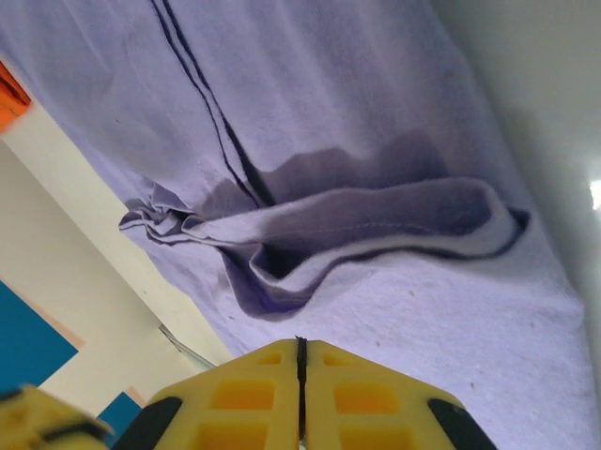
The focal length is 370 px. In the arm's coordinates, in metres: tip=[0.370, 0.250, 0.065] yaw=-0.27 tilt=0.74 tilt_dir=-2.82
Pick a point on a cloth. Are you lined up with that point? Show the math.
Cloth: at (305, 158)
Going straight down, the gripper lands at: (369, 273)
Gap right in the picture ≈ -0.036 m
Gap up in the picture ≈ 0.017 m
Picture right, in the arm's axes = (cos(yaw), sin(yaw)) = (cos(-0.27), sin(-0.27)) = (0.964, -0.267)
Picture up, in the arm's axes = (-sin(yaw), cos(yaw)) = (0.267, 0.964)
Move = gap right * picture right + gap up * picture up = -0.036 * (0.964, -0.267) + 0.017 * (0.267, 0.964) = (-0.030, 0.026) m
New position = tip + move = (0.370, 0.250) + (-0.030, 0.026) = (0.340, 0.276) m
Length of the move = sqrt((-0.030)^2 + 0.026^2) = 0.040 m
Lined up (within 0.02 m)? 0.040 >= 0.02, so no
